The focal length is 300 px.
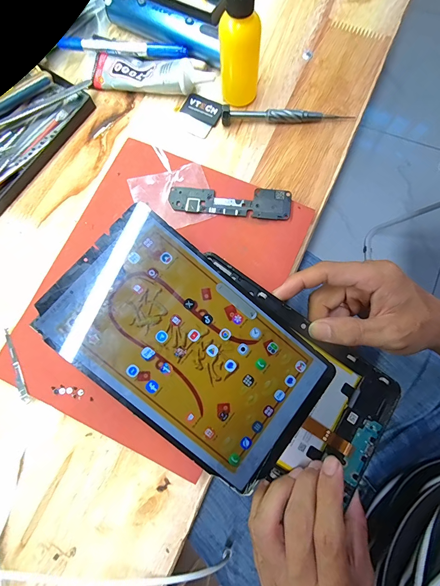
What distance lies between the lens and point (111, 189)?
0.932 feet

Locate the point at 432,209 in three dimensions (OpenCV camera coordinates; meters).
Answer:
(0.665, -0.262, 0.942)

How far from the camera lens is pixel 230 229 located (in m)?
0.266

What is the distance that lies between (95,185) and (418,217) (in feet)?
3.366

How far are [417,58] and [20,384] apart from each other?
1618mm

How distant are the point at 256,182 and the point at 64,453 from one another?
28.8 cm

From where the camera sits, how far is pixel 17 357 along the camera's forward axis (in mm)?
254

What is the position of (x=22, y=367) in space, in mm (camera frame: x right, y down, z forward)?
(-165, 63, 252)

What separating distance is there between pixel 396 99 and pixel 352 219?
622 millimetres

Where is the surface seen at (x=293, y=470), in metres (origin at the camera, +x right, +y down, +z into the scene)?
(0.057, 0.137, 0.232)

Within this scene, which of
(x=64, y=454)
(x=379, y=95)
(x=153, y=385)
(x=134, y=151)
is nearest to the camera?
(x=153, y=385)

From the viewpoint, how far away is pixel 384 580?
266mm

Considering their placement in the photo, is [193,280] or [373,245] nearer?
[193,280]

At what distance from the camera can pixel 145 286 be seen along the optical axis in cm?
22.3

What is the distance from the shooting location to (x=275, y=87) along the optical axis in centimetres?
30.9

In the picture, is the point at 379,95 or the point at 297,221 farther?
the point at 379,95

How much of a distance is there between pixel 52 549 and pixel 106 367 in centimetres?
15.3

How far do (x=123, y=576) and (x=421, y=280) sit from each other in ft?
3.666

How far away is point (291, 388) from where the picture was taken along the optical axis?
9.17 inches

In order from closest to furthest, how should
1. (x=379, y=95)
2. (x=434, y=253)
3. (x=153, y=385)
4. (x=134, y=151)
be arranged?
(x=153, y=385)
(x=134, y=151)
(x=434, y=253)
(x=379, y=95)

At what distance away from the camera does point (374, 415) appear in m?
0.261

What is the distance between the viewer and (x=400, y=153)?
3.575 ft
